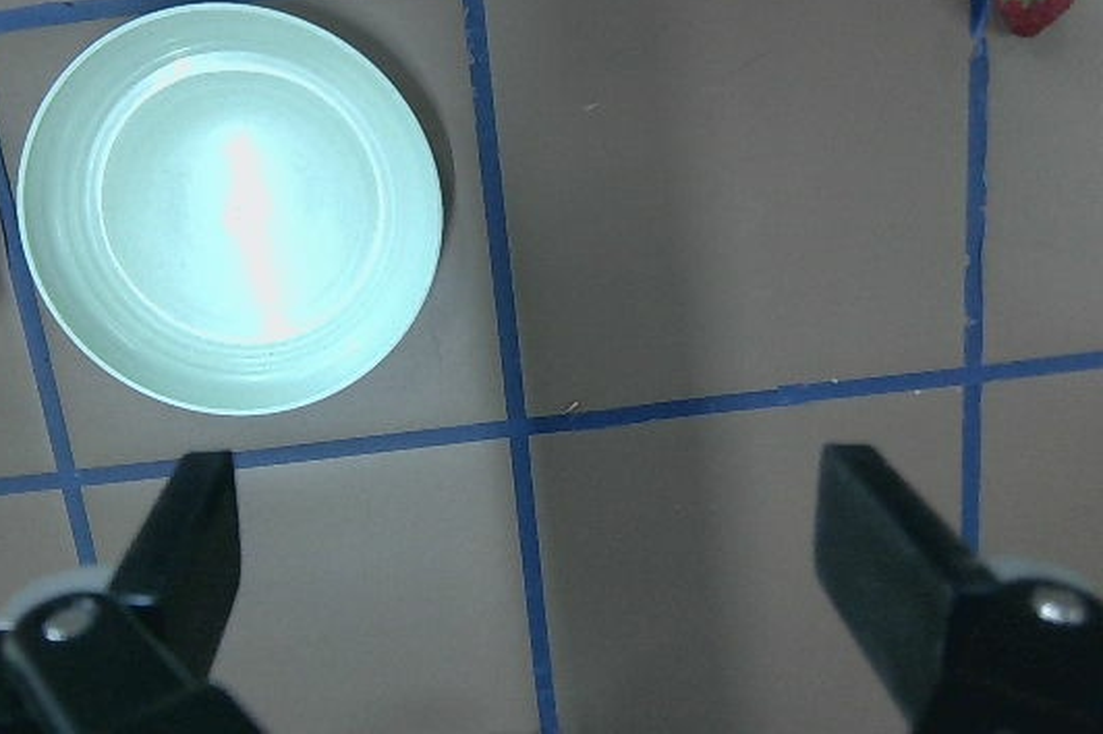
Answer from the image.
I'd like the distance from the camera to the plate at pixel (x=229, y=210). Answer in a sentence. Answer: Measured from the camera, the plate at pixel (x=229, y=210) is 18.6 inches away.
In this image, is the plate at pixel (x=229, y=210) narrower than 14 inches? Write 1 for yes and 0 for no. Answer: 1
